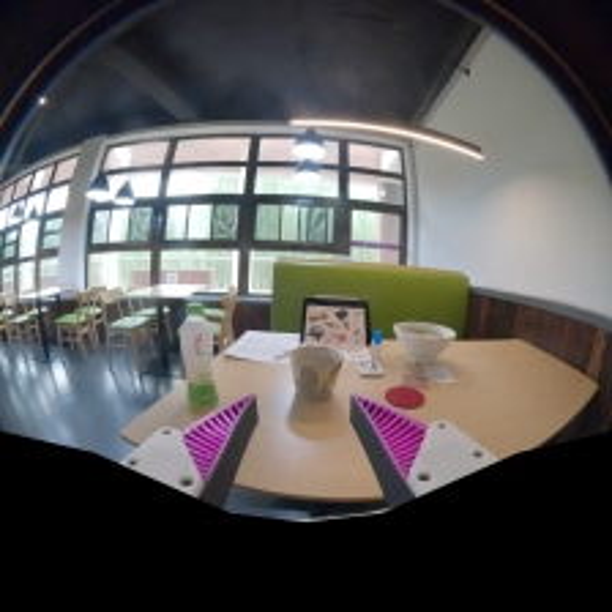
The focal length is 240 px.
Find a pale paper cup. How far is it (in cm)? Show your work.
Position in the image: (318, 372)
Edge pixels: (293, 372), (337, 372)
Span in pixels = 337 − 293 = 44 px
Actual span ≈ 8.2 cm
Depth = focal length × actual span ÷ span in pixels = 240 × 8.2 ÷ 44 = 44.7 cm
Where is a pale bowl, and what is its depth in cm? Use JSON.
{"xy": [424, 342], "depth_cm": 57.9}
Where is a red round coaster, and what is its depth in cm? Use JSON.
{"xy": [405, 397], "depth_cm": 44.0}
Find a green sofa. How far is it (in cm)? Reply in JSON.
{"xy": [383, 290], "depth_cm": 140.6}
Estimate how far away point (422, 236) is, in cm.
312.5
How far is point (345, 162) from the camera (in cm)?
321.5
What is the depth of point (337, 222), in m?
3.330
